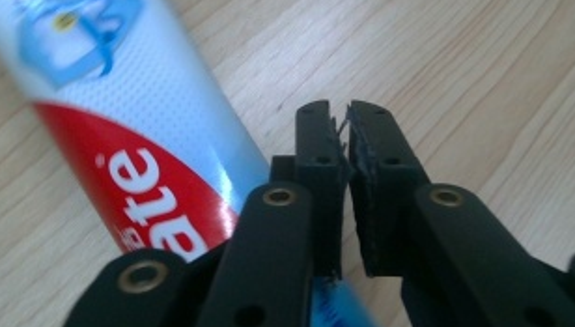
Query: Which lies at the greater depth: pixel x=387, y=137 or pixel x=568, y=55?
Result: pixel x=568, y=55
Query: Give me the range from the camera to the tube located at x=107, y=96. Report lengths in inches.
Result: 3.8
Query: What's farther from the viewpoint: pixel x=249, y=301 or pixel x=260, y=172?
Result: pixel x=260, y=172
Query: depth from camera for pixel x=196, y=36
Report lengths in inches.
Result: 5.2
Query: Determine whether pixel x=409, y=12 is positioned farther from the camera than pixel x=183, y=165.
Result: yes
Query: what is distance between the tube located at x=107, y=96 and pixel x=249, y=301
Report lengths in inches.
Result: 2.6
